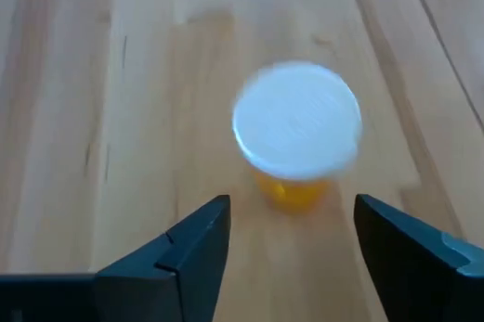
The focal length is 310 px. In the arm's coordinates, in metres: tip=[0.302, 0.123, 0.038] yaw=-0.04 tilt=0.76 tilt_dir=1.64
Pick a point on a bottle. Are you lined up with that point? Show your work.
Bottle: pixel (296, 124)
Spot straight below the gripper: (302, 235)
Error right in the image ≈ -0.001 m
Error up in the image ≈ 0.026 m
Image right, in the arm's axes = (cos(yaw), sin(yaw)) = (cos(-0.04), sin(-0.04)) = (0.999, -0.040)
Image up, in the arm's axes = (-sin(yaw), cos(yaw)) = (0.040, 0.999)
Move = error right * image right + error up * image up = -0.001 * (0.999, -0.040) + 0.026 * (0.040, 0.999) = (0.000, 0.026) m
Goal = tip + move = (0.302, 0.123) + (0.000, 0.026) = (0.302, 0.149) m
Length of the move = sqrt(0.000^2 + 0.026^2) = 0.026 m
Lined up (within 0.02 m)? 0.026 >= 0.02, so no
